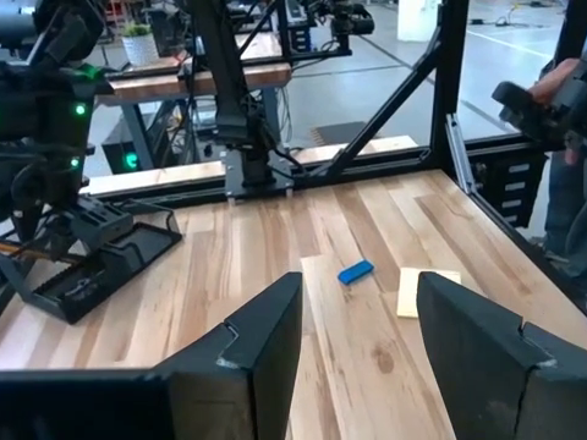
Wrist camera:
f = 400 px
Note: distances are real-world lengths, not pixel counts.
**Question:** Straight-line distance, the spot at <500, 402> to the spot at <483, 44>?
**Answer:** 223.5 in

**Question:** From where the camera is, is the spot at <64, 219> the more distant one compared to the spot at <483, 44>?
**Answer:** no

**Question:** Tell me the distance from the camera to the spot at <576, 301>.
**Answer:** 17.9 in

**Question:** Work out how much farther the spot at <38, 341> lies from the camera than the spot at <356, 352> does.
**Answer:** 2.9 in

**Question:** Where along the depth axis is the spot at <224, 256>, counting from the camera?
**Answer:** 24.4 in

